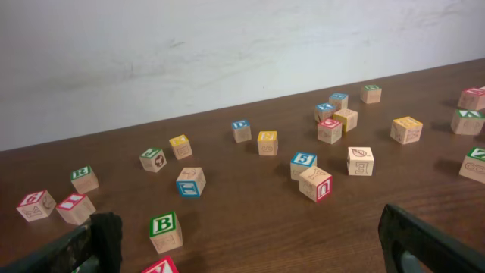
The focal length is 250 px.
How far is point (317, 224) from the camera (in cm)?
29.0
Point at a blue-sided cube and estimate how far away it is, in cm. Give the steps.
Location: (304, 160)
Opposite edges: (290, 166), (315, 166)
Span in pixels = 315 − 290 = 25 px
Real span ≈ 3.4 cm
Distance from the camera = focal length × real span ÷ span in pixels = 250 × 3.4 ÷ 25 = 34.0 cm
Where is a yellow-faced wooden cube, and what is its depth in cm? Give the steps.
Location: (268, 136)
Opposite edges: (267, 131), (267, 155)
Span in pixels = 155 − 131 = 24 px
Real span ≈ 4.0 cm
Distance from the camera = focal length × real span ÷ span in pixels = 250 × 4.0 ÷ 24 = 41.7 cm
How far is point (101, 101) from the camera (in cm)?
58.1
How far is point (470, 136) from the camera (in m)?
0.387
